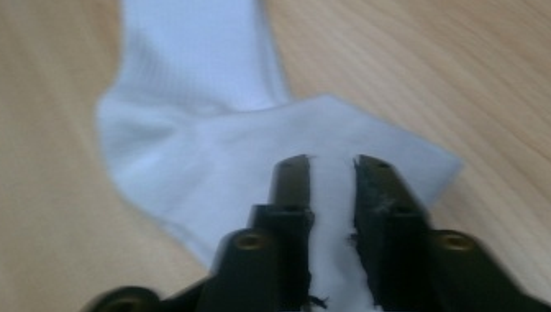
Camera distance of pixel (x=361, y=79), in centimetres? Answer in JSON. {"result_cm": 18.1}
What's the camera depth reading for pixel (x=104, y=10), in centimetres? Answer in JSON. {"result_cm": 21.4}
Distance of pixel (x=528, y=261) from the lens, in centimetres? Answer in JSON. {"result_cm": 14.3}
I want the one farther from the camera, pixel (x=23, y=102) or pixel (x=161, y=225). Answer in JSON. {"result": "pixel (x=23, y=102)"}
Need depth of pixel (x=68, y=130) from the camera. In centimetres, please. Answer in JSON. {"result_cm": 19.1}
please estimate depth for pixel (x=484, y=219)
In centimetres, please. Answer in JSON. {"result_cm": 15.1}
